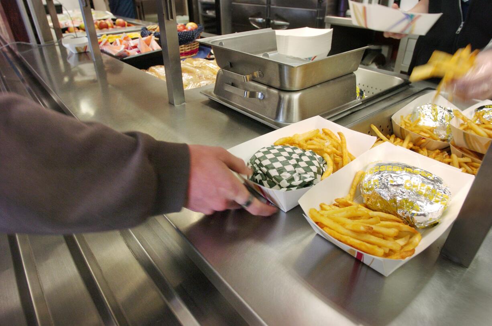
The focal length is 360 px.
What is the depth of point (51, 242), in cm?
61.3
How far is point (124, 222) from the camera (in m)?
0.42
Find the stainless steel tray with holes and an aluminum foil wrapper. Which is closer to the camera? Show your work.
Stainless steel tray with holes: at (303, 100), depth ≈ 69.7 cm
Aluminum foil wrapper: at (405, 193), depth ≈ 46.1 cm
Comparison: 46.1 < 69.7
Closer to the camera: aluminum foil wrapper
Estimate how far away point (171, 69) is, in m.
0.81
